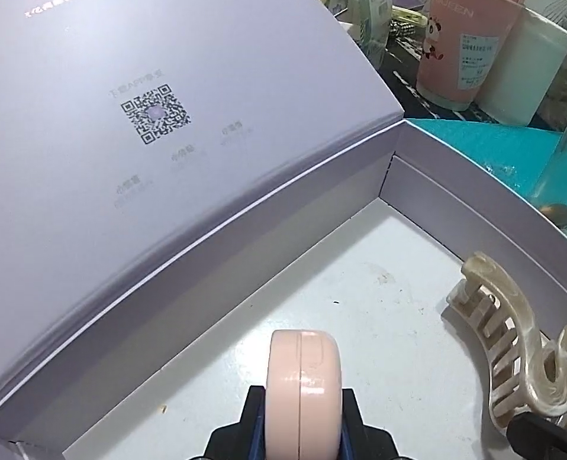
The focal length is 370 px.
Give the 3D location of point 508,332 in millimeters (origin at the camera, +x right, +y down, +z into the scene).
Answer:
(94, 38, 125)

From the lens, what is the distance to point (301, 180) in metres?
0.138

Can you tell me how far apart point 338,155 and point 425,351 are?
0.310 ft

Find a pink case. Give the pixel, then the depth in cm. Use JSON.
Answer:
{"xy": [302, 402], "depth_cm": 8.5}

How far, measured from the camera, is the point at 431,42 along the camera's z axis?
0.936 feet

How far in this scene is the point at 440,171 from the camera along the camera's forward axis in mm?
171

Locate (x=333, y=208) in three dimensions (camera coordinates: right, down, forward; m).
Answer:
(0.024, -0.011, 0.174)

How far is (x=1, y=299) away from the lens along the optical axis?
82 mm

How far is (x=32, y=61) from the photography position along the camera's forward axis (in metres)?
0.099

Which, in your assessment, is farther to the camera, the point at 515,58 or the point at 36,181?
the point at 515,58

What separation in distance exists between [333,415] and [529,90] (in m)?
0.363

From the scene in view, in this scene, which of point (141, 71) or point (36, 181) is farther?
point (141, 71)

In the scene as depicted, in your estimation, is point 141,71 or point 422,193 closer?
point 141,71

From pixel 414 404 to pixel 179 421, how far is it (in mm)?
98

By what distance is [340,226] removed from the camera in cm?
19.2

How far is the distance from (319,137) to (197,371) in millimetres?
107

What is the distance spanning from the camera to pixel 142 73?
116mm

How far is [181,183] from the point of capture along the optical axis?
0.373ft
